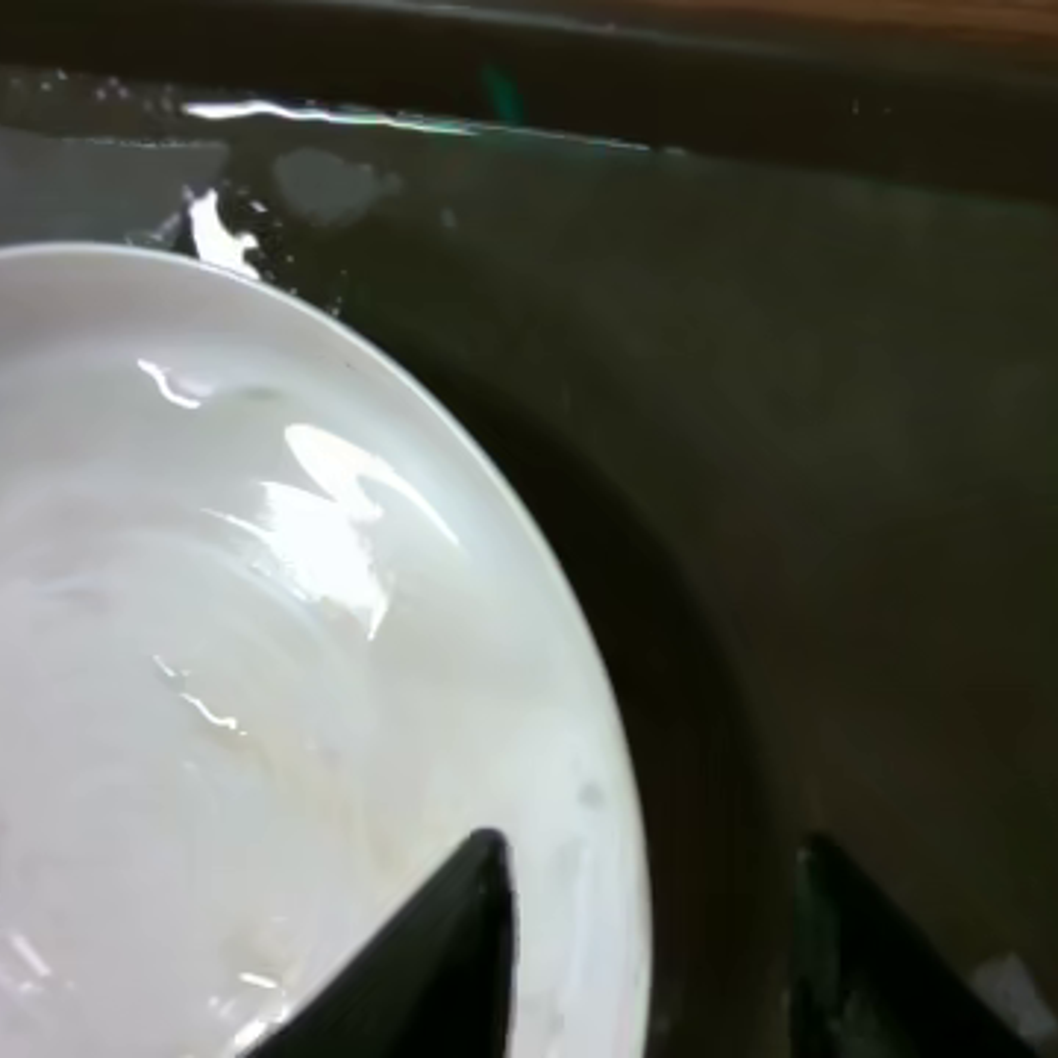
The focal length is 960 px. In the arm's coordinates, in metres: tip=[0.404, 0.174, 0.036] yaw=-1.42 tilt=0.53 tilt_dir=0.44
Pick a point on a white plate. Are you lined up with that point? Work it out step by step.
White plate: at (251, 677)
Going straight down, the gripper lands at: (700, 788)
Gap right in the image ≈ -0.072 m
Gap up in the image ≈ 0.015 m
Image right, in the arm's axes = (cos(yaw), sin(yaw)) = (cos(-1.42), sin(-1.42)) = (0.150, -0.989)
Image up, in the arm's axes = (-sin(yaw), cos(yaw)) = (0.989, 0.150)
Move = gap right × image right + gap up × image up = -0.072 × (0.150, -0.989) + 0.015 × (0.989, 0.150) = (0.004, 0.073) m
Target = tip + move = (0.404, 0.174) + (0.004, 0.073) = (0.408, 0.247) m
Distance to move = √(0.004² + 0.073²) = 0.073 m
Lined up (within 0.02 m)? 0.073 ≥ 0.02, so no
